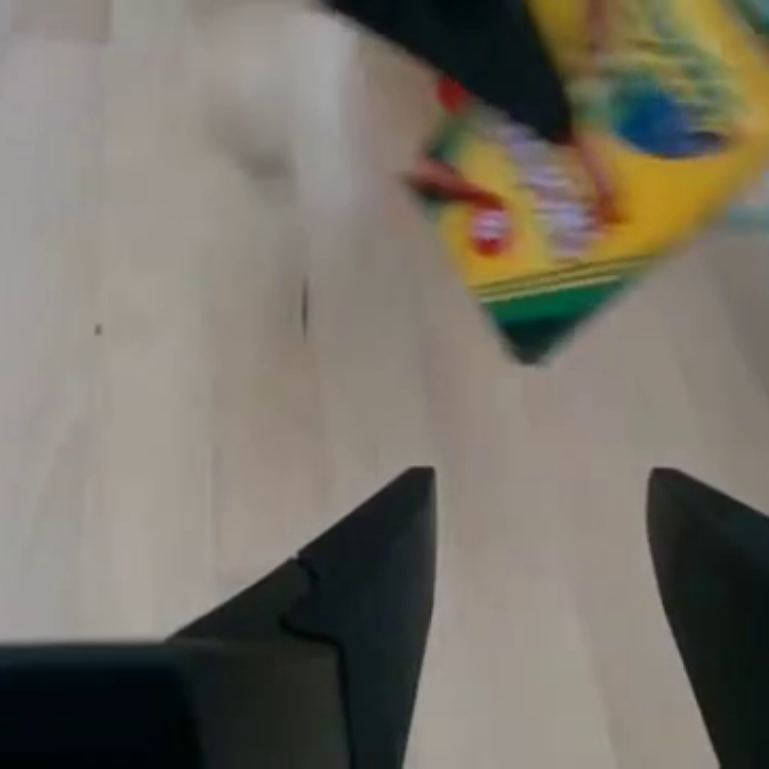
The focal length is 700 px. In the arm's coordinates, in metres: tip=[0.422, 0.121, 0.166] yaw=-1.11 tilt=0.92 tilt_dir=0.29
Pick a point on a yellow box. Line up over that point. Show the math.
Yellow box: pixel (629, 148)
Going straight down, the gripper lands at: (414, 673)
Gap right in the image ≈ 0.026 m
Gap up in the image ≈ 0.093 m
Image right, in the arm's axes = (cos(yaw), sin(yaw)) = (cos(-1.11), sin(-1.11)) = (0.445, -0.896)
Image up, in the arm's axes = (-sin(yaw), cos(yaw)) = (0.896, 0.445)
Move = gap right × image right + gap up × image up = 0.026 × (0.445, -0.896) + 0.093 × (0.896, 0.445) = (0.095, 0.018) m
Target = tip + move = (0.422, 0.121) + (0.095, 0.018) = (0.517, 0.139) m
Length of the move = √(0.095² + 0.018²) = 0.097 m
Lined up before moving (within 0.02 m)? 0.097 ≥ 0.02, so no
